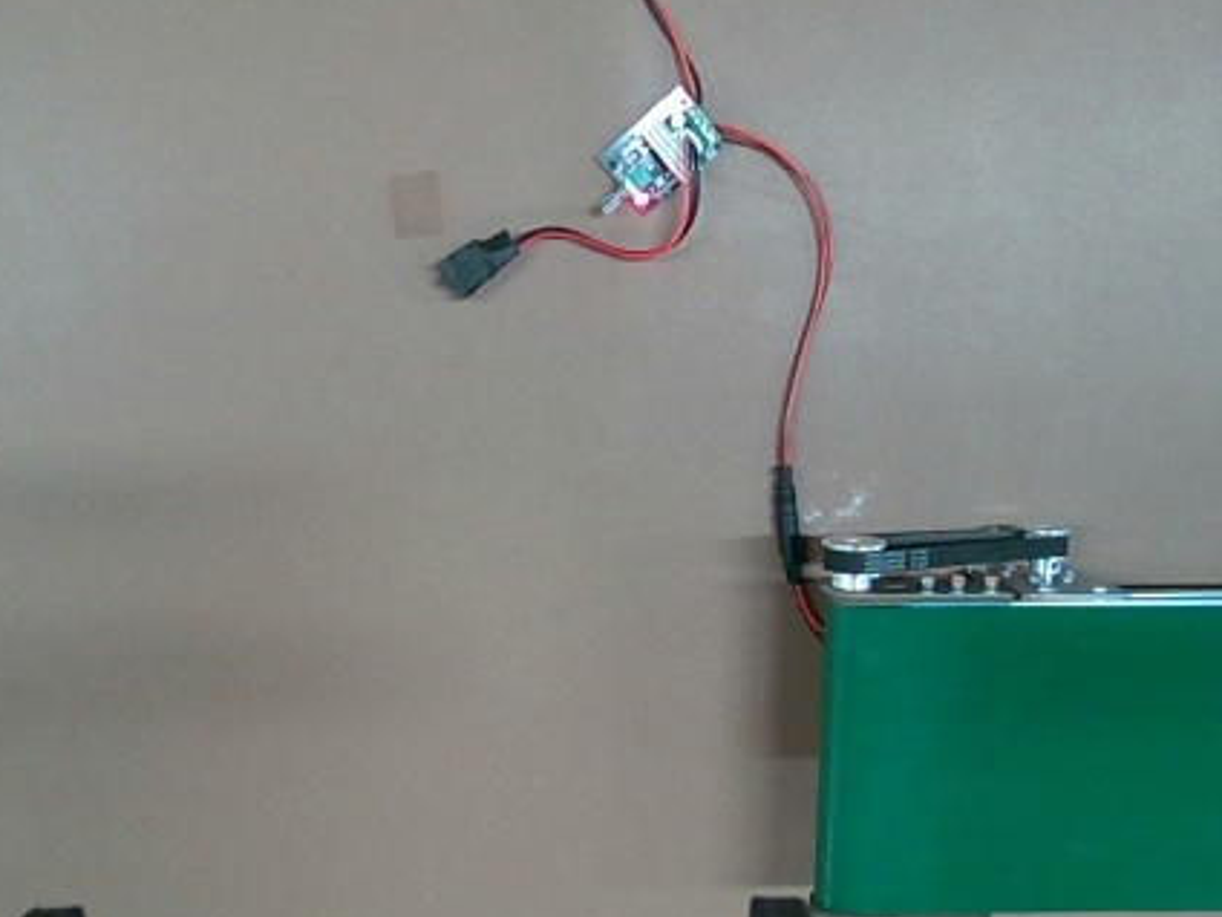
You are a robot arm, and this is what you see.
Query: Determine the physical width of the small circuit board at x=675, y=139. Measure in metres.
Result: 0.04 metres
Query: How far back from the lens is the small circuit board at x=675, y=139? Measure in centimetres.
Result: 52 centimetres
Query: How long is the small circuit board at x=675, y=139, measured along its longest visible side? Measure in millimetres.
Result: 62 millimetres
